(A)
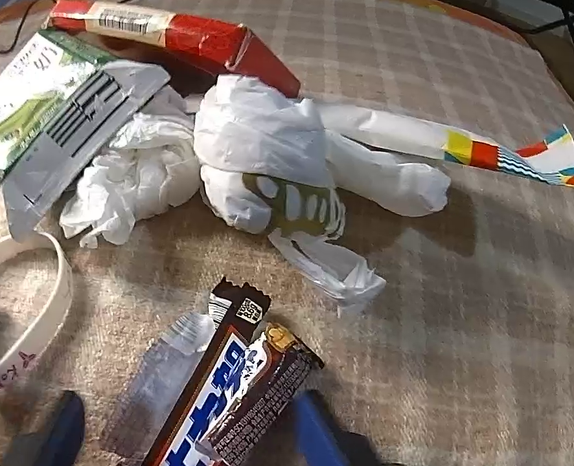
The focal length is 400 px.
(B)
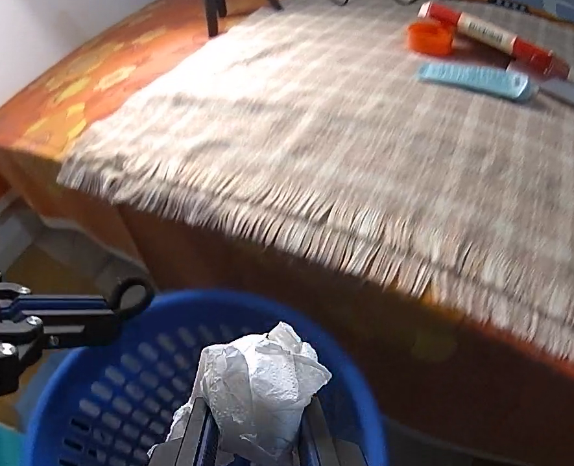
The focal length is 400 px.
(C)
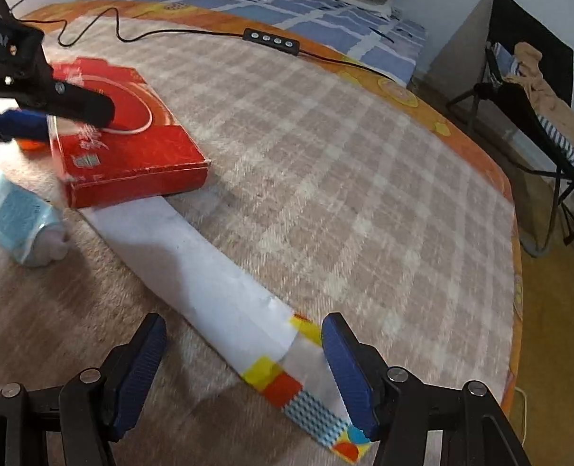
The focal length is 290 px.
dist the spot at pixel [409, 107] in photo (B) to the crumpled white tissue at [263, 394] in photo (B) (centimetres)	26
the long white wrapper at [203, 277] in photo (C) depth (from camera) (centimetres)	12
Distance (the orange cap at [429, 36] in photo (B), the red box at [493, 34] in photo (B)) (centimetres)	7
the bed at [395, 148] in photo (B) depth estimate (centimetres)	27
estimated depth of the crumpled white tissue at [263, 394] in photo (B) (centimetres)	10
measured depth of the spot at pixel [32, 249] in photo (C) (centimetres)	10
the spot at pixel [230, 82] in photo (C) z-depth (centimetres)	23
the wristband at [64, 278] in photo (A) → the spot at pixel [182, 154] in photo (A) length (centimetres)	7
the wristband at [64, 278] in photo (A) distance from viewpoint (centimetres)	14
